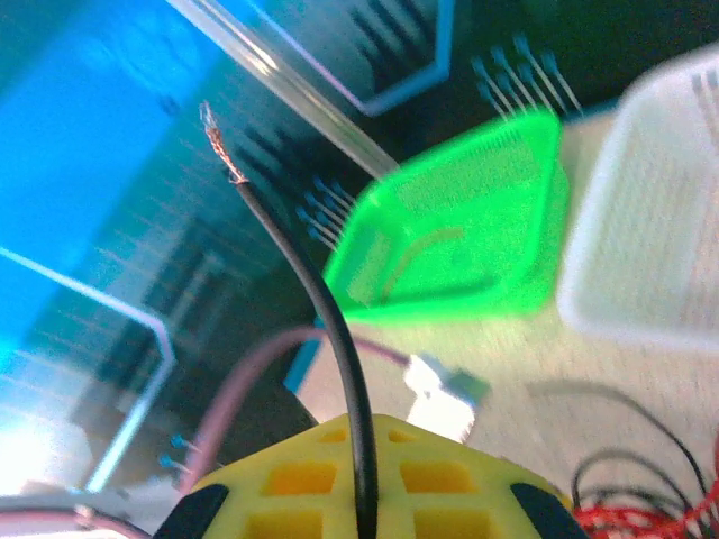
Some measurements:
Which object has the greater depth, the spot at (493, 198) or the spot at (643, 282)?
The spot at (493, 198) is deeper.
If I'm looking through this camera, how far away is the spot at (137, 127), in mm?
About 710 mm from the camera.
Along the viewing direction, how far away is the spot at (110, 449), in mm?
Around 689 mm.
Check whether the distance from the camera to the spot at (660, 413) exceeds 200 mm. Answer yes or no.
yes
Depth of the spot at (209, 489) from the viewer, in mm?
Close to 62 mm.
